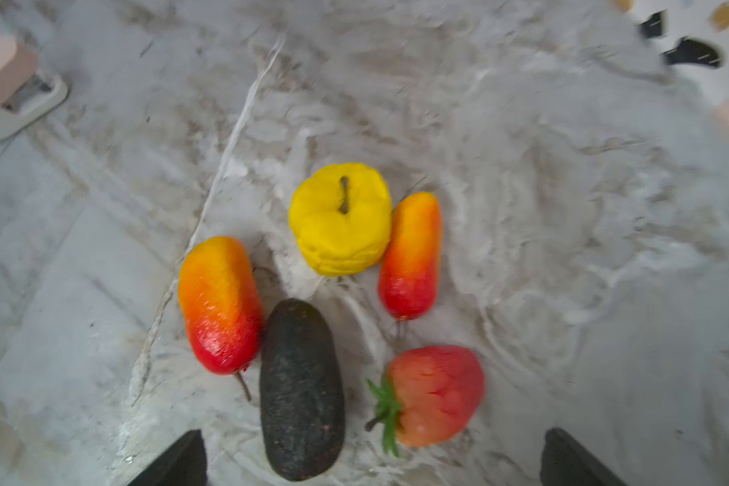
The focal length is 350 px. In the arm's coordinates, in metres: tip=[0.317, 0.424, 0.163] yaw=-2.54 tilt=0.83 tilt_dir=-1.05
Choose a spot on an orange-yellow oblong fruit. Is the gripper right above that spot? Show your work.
Orange-yellow oblong fruit: at (216, 284)
Spot straight below the gripper: (351, 411)
Error right in the image ≈ -0.082 m
Error up in the image ≈ 0.067 m
Image right, in the arm's axes = (cos(yaw), sin(yaw)) = (cos(-2.54), sin(-2.54)) = (-0.824, -0.566)
Image up, in the arm's axes = (-sin(yaw), cos(yaw)) = (0.566, -0.824)
Move = error right × image right + error up × image up = -0.082 × (-0.824, -0.566) + 0.067 × (0.566, -0.824) = (0.105, -0.009) m
Goal = tip + move = (0.317, 0.424) + (0.105, -0.009) = (0.422, 0.415) m
Length of the move = √(0.105² + (-0.009)²) = 0.105 m
Lined up (within 0.02 m)? 0.105 ≥ 0.02, so no
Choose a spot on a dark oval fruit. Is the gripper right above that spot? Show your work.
Dark oval fruit: at (302, 397)
Spot straight below the gripper: (351, 411)
Error right in the image ≈ -0.029 m
Error up in the image ≈ 0.009 m
Image right, in the arm's axes = (cos(yaw), sin(yaw)) = (cos(-2.54), sin(-2.54)) = (-0.824, -0.566)
Image up, in the arm's axes = (-sin(yaw), cos(yaw)) = (0.566, -0.824)
Move = error right × image right + error up × image up = -0.029 × (-0.824, -0.566) + 0.009 × (0.566, -0.824) = (0.029, 0.009) m
Goal = tip + move = (0.317, 0.424) + (0.029, 0.009) = (0.346, 0.433) m
Length of the move = √(0.029² + 0.009²) = 0.030 m
Lined up (within 0.02 m)? 0.030 ≥ 0.02, so no
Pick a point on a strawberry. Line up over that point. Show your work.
Strawberry: at (429, 393)
Spot straight below the gripper: (351, 411)
Error right in the image ≈ 0.041 m
Error up in the image ≈ 0.011 m
Image right, in the arm's axes = (cos(yaw), sin(yaw)) = (cos(-2.54), sin(-2.54)) = (-0.824, -0.566)
Image up, in the arm's axes = (-sin(yaw), cos(yaw)) = (0.566, -0.824)
Move = error right × image right + error up × image up = 0.041 × (-0.824, -0.566) + 0.011 × (0.566, -0.824) = (-0.028, -0.032) m
Goal = tip + move = (0.317, 0.424) + (-0.028, -0.032) = (0.289, 0.392) m
Length of the move = √((-0.028)² + (-0.032)²) = 0.043 m
Lined up to begin with (within 0.02 m)? 0.043 ≥ 0.02, so no
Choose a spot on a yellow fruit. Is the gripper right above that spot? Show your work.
Yellow fruit: at (339, 205)
Spot straight below the gripper: (351, 411)
Error right in the image ≈ -0.012 m
Error up in the image ≈ 0.110 m
Image right, in the arm's axes = (cos(yaw), sin(yaw)) = (cos(-2.54), sin(-2.54)) = (-0.824, -0.566)
Image up, in the arm's axes = (-sin(yaw), cos(yaw)) = (0.566, -0.824)
Move = error right × image right + error up × image up = -0.012 × (-0.824, -0.566) + 0.110 × (0.566, -0.824) = (0.072, -0.084) m
Goal = tip + move = (0.317, 0.424) + (0.072, -0.084) = (0.389, 0.340) m
Length of the move = √(0.072² + (-0.084)²) = 0.111 m
Lined up (within 0.02 m)? 0.111 ≥ 0.02, so no
